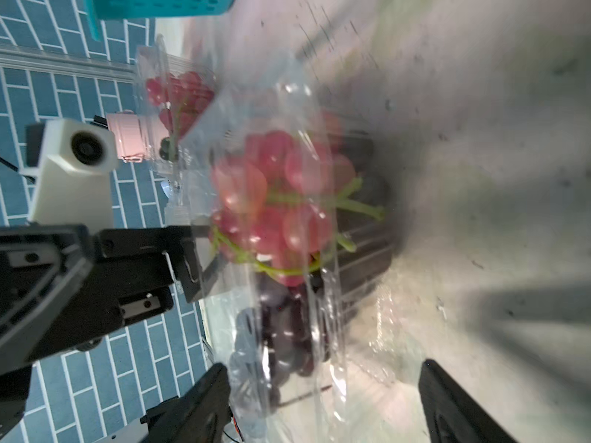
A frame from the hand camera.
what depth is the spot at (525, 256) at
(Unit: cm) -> 7.8 cm
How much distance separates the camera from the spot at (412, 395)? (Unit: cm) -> 12.7 cm
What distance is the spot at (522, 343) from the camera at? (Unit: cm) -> 8.2 cm
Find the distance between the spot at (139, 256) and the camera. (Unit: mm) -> 194 mm
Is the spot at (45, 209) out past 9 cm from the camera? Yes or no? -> yes
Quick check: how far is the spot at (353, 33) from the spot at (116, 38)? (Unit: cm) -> 76.0 cm
